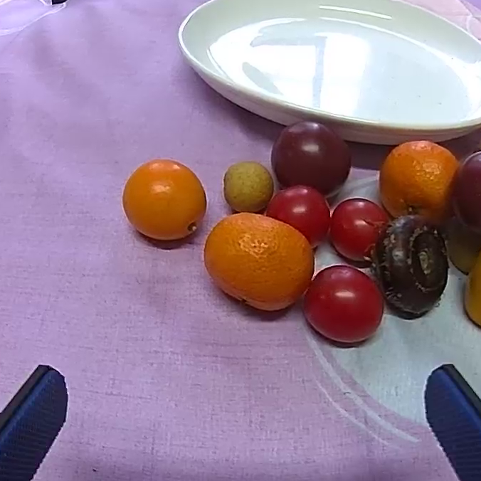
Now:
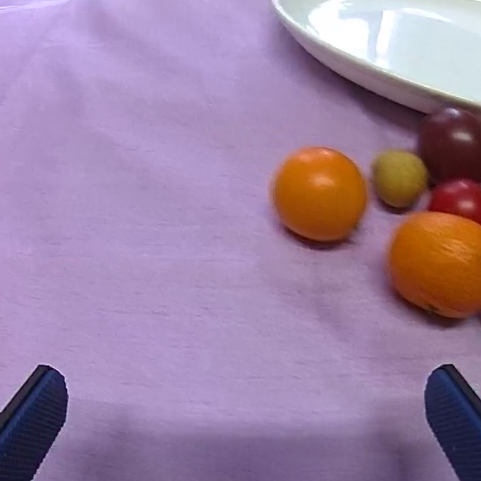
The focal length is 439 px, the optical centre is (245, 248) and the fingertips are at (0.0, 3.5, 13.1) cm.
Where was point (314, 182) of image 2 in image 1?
[152, 189]
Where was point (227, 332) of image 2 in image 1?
[73, 311]
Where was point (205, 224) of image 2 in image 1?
[77, 225]
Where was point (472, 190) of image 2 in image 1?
[309, 195]
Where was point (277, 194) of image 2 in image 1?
[125, 199]
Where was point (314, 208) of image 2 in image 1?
[151, 211]
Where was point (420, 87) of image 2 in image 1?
[283, 104]
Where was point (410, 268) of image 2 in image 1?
[213, 261]
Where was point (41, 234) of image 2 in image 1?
out of view
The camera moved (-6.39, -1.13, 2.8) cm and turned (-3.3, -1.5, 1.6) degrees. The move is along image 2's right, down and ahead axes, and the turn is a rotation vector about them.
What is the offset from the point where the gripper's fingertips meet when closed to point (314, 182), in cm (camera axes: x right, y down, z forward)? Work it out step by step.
In image 1: (152, 189)
Lens distortion: small
With the camera's turn undone = (152, 189) rotated by (3.3, 1.5, -1.6) degrees = (161, 166)
Disparity in x = 161 - 314 = -153 px
Pixels from centre = 161 - 245 = -84 px
Depth = (focal length × move right - pixels from centre × move ahead) / disparity = (439 × (-6.39) - (-84) × 2.8) / (-153) = (-2805.21 - (-235.2)) / (-153) = -2570.01 / (-153) = 16.8 cm
Right of the camera = (x - centre x) × depth / focal length = (314 - 245) × 16.8 / 439 = 2.6 cm
Down from the camera = (y - centre y) × depth / focal length = (182 - 248) × 16.8 / 439 = -2.5 cm
Offset = (right, down, depth) - fingertips = (2.6, -2.5, 16.8) - (0.0, 3.5, 13.1) = (2.6, -6.0, 3.7) cm
Between the fingers? no
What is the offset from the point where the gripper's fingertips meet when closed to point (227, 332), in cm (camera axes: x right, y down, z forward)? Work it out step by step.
In image 1: (73, 311)
Lens distortion: too large to triangulate
Estimated depth ≈ 15.7 cm
Right of the camera = (x - centre x) × depth / focal length = (227 - 245) × 15.7 / 439 = -0.6 cm
Down from the camera = (y - centre y) × depth / focal length = (332 - 248) × 15.7 / 439 = 3.0 cm
Offset = (right, down, depth) - fingertips = (-0.6, 3.0, 15.7) - (0.0, 3.5, 13.1) = (-0.6, -0.5, 2.6) cm
Between the fingers? no
